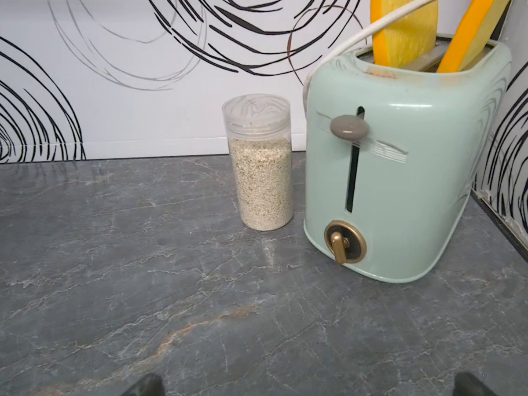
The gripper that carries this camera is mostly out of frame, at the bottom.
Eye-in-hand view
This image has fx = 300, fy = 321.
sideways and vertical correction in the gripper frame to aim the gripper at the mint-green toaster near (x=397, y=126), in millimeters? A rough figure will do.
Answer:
53 millimeters right, then 52 millimeters up.
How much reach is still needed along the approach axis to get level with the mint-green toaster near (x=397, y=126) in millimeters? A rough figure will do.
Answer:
About 121 millimeters.
